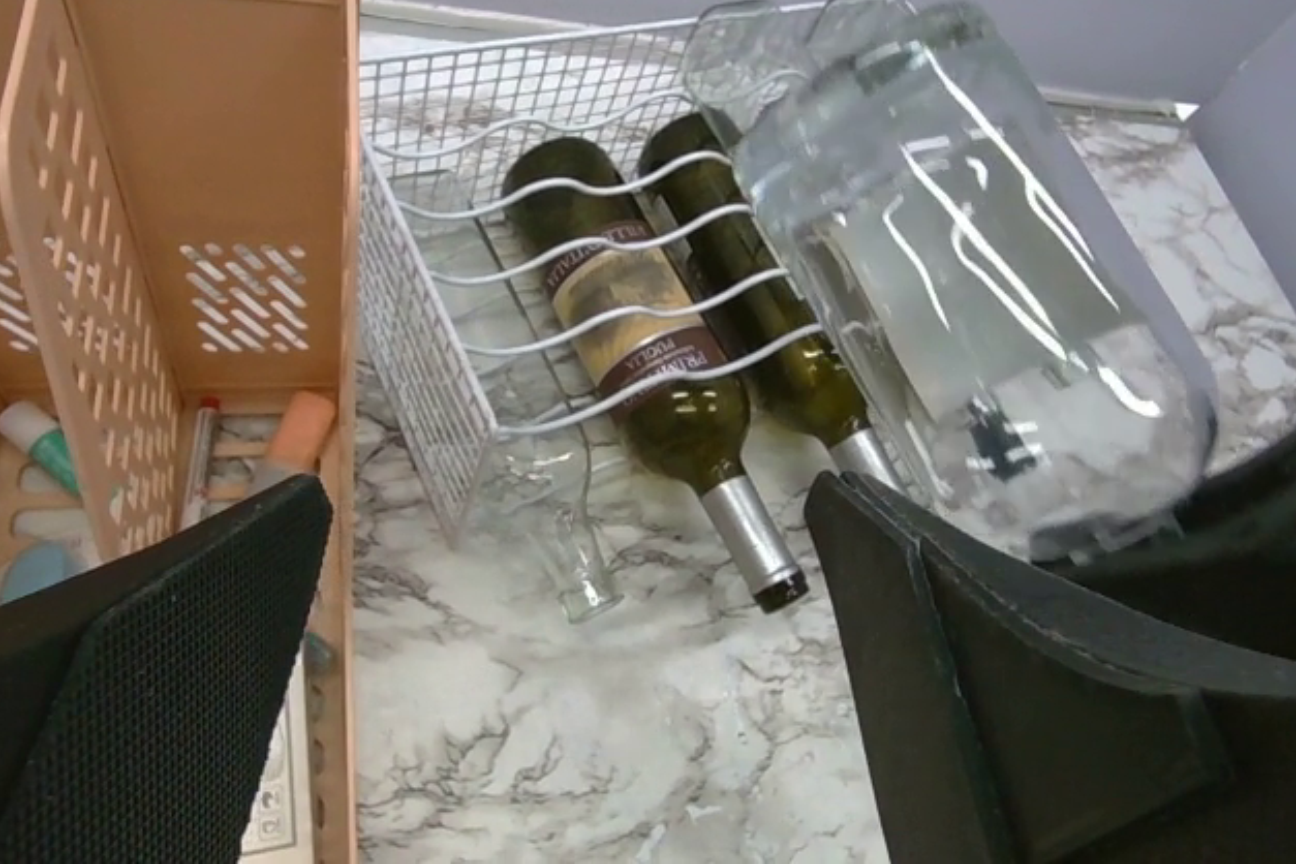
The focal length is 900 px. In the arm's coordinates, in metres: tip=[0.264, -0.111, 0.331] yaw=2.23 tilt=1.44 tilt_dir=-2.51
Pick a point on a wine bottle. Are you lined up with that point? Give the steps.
Wine bottle: at (805, 387)
Where the gripper would land if lowered straight down: (416, 776)
Offset right in the image ≈ 0.188 m
Offset up in the image ≈ 0.200 m
Image right, in the arm's axes = (cos(yaw), sin(yaw)) = (cos(2.23), sin(2.23)) = (-0.612, 0.790)
Image up, in the arm's axes = (-sin(yaw), cos(yaw)) = (-0.790, -0.612)
Move = offset right × image right + offset up × image up = 0.188 × (-0.612, 0.790) + 0.200 × (-0.790, -0.612) = (-0.273, 0.026) m
Goal = tip + move = (0.264, -0.111) + (-0.273, 0.026) = (-0.009, -0.085) m
Length of the move = √((-0.273)² + 0.026²) = 0.274 m
Lined up (within 0.02 m)? 0.274 ≥ 0.02, so no
